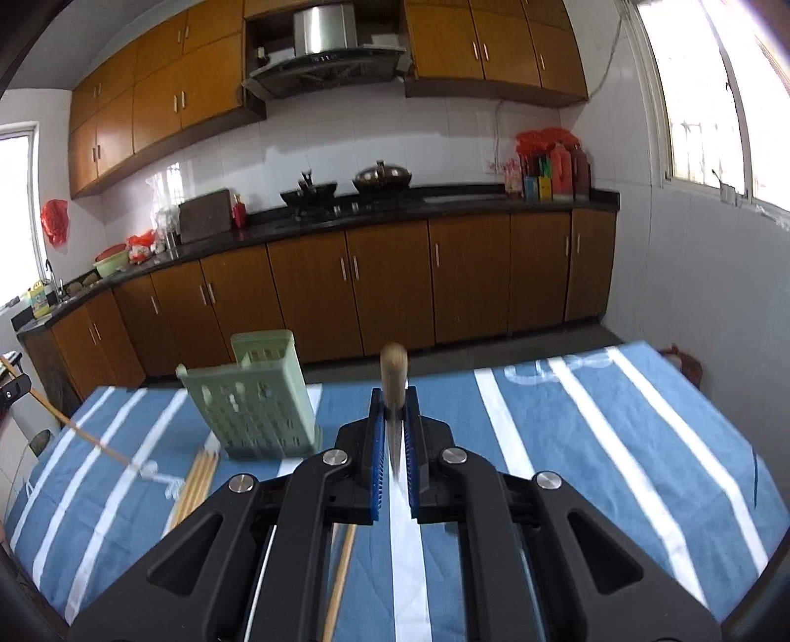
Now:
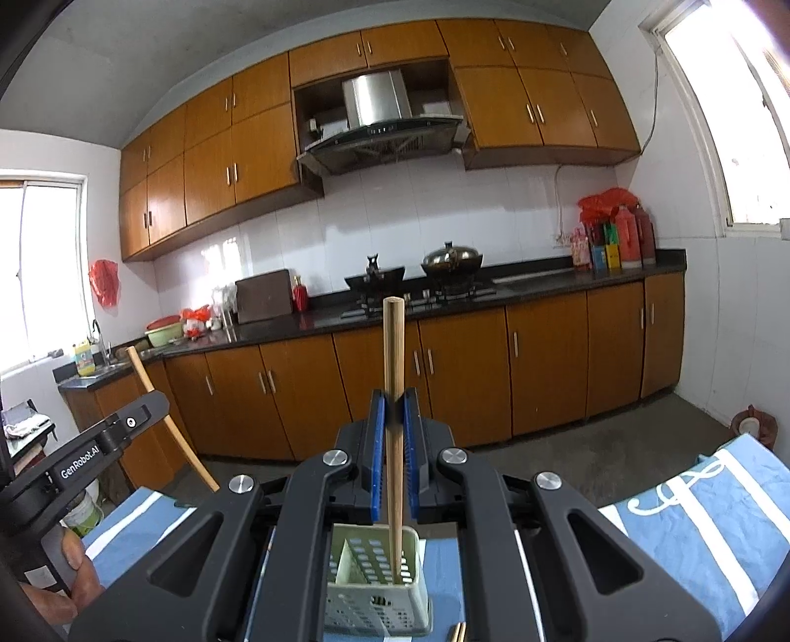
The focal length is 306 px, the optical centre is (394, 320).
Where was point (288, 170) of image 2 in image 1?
[233, 94]
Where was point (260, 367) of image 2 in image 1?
[201, 280]
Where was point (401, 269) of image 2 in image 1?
[333, 185]
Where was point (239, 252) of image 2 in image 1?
[182, 177]
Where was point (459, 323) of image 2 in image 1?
[384, 233]
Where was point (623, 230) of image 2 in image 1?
[557, 165]
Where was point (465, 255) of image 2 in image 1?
[395, 172]
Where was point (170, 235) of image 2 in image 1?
[117, 165]
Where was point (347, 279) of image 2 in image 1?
[282, 195]
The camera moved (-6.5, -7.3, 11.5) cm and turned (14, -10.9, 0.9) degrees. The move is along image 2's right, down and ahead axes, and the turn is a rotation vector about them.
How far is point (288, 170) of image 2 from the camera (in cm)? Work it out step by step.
Match in image 1: (233, 94)
Lens distortion: too large to triangulate
Depth ≈ 140.2 cm
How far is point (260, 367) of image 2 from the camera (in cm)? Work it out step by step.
Match in image 1: (201, 280)
Lens distortion: too large to triangulate
Depth ≈ 139.8 cm
